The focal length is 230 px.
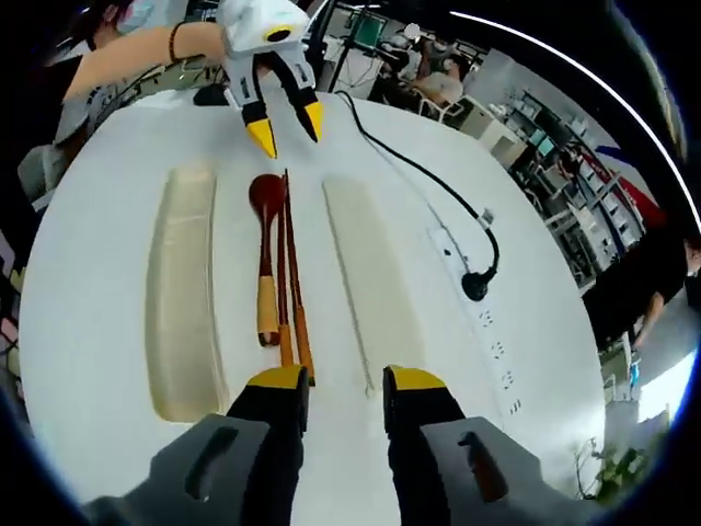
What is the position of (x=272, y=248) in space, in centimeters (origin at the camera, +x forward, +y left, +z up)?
(19.6, 6.7, 1.2)

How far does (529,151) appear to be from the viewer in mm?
2459

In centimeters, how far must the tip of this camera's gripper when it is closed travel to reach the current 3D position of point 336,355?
4.6

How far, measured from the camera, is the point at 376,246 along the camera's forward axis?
23.5 centimetres

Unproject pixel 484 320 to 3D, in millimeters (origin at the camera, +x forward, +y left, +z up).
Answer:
(232, -162, -69)

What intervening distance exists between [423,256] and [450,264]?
0.041m

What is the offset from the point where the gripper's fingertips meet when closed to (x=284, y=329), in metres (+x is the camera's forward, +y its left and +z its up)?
(0.030, 0.057, 0.007)

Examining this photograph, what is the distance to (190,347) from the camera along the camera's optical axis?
0.130 metres

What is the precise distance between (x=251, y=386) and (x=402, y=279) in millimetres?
175

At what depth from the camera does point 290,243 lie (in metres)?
0.203

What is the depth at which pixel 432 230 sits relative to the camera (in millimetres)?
281

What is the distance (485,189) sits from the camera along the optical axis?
0.442 m

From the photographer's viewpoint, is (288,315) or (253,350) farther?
(288,315)

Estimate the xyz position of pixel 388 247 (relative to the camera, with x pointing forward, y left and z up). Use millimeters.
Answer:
(239, -42, 16)

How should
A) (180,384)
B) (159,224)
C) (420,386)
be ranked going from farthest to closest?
1. (159,224)
2. (180,384)
3. (420,386)

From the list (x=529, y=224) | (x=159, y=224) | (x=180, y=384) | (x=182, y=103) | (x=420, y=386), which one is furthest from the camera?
(x=529, y=224)

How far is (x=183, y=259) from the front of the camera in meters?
0.160

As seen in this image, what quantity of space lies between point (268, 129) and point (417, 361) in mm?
266

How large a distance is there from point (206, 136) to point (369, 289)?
1.003ft

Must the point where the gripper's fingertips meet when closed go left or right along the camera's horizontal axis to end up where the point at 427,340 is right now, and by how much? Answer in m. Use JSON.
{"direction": "right", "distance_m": 0.063}

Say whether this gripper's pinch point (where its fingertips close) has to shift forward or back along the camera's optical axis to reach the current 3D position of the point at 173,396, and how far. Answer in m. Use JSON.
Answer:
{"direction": "back", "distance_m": 0.021}

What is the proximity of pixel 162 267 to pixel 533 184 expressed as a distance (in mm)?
4120

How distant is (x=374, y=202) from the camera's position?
271 millimetres

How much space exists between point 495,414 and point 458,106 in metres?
3.464

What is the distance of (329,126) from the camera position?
0.350 m

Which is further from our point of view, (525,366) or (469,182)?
(469,182)

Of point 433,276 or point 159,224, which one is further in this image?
point 433,276
